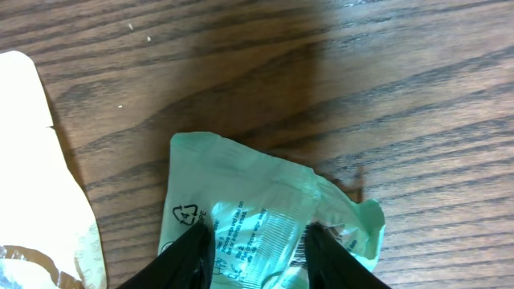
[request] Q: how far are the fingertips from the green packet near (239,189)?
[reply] approximately 2.3 centimetres
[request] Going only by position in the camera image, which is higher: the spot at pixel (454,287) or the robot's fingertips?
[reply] the robot's fingertips
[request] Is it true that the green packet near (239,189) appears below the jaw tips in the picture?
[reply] no
